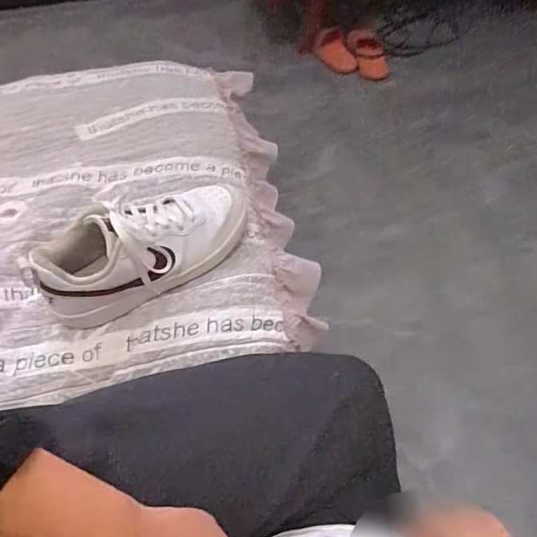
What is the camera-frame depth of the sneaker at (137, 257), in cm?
50.2
